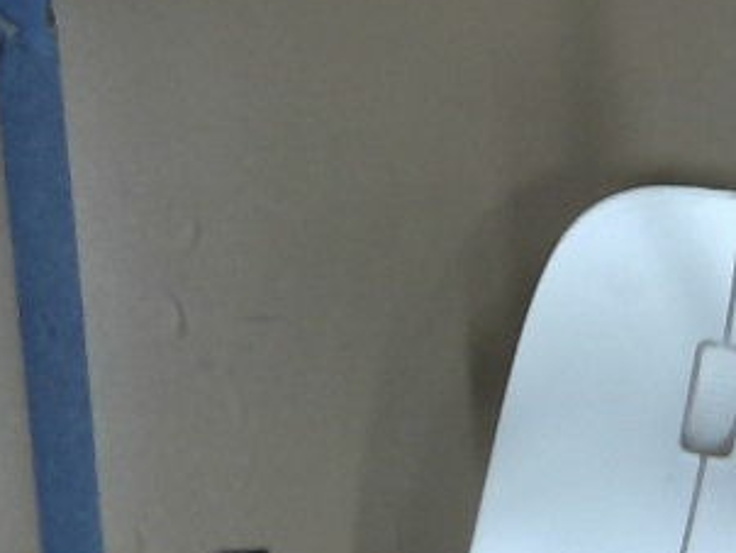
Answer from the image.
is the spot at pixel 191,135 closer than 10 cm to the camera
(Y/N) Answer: N.
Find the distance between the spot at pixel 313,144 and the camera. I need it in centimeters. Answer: 18 cm.
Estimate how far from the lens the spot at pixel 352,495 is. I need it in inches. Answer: 8 in.
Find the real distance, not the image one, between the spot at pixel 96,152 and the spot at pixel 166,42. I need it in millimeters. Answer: 21 mm.
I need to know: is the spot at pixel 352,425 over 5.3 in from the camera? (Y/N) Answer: Y.
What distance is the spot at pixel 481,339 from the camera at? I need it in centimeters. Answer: 18 cm.
